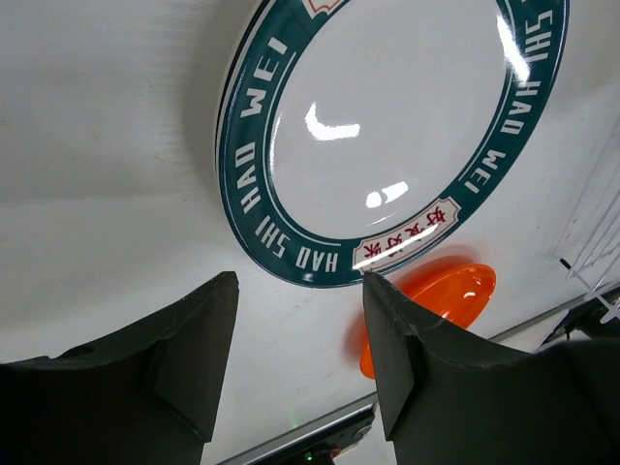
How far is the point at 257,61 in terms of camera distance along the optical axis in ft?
0.391

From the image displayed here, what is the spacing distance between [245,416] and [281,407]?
37mm

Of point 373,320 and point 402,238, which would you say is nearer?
point 373,320

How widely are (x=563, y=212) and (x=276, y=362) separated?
311 millimetres

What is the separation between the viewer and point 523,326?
591 millimetres

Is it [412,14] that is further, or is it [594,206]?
[594,206]

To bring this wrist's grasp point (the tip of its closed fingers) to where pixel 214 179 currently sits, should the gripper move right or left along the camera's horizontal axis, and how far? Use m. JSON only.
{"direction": "left", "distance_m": 0.037}

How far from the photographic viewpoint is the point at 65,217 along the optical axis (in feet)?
0.473

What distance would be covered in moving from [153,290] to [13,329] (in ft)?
0.194

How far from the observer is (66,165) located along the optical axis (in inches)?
5.23

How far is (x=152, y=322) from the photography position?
9.4 cm

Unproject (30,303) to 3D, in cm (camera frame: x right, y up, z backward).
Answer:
(-12.1, -2.8, -16.1)

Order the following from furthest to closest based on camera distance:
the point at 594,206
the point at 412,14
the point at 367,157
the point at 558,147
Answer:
the point at 594,206, the point at 558,147, the point at 367,157, the point at 412,14

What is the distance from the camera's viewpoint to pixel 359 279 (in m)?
0.228

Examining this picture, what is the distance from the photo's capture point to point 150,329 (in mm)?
88

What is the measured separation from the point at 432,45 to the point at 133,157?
135 mm

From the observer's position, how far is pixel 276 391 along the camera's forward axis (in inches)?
12.76

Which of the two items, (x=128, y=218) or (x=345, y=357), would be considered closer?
(x=128, y=218)

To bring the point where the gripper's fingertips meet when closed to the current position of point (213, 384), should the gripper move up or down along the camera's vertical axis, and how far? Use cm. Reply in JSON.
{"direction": "down", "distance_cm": 2.8}

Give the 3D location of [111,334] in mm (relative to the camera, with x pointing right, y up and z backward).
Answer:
(-46, -22, -87)

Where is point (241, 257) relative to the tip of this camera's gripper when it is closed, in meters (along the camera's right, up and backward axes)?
(-0.032, 0.006, -0.053)

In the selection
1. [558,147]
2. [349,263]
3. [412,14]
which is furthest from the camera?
[558,147]

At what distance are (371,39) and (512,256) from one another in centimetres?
30.6

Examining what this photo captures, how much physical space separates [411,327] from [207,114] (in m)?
0.109

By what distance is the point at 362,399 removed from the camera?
44.5 cm

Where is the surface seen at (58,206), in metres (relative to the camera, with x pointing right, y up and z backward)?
(-0.095, 0.012, -0.141)

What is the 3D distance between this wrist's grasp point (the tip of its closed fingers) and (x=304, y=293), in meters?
0.103
